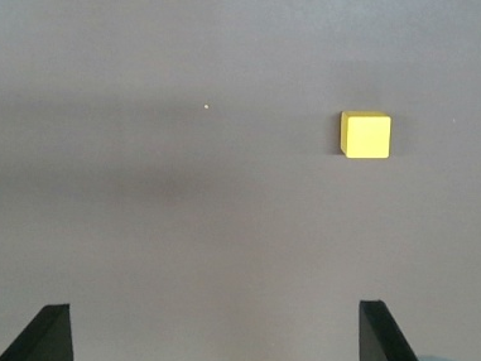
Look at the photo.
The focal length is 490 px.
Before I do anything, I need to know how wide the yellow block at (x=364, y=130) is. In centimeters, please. Probably around 5.5 cm.
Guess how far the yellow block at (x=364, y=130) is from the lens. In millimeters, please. Its depth is about 568 mm.
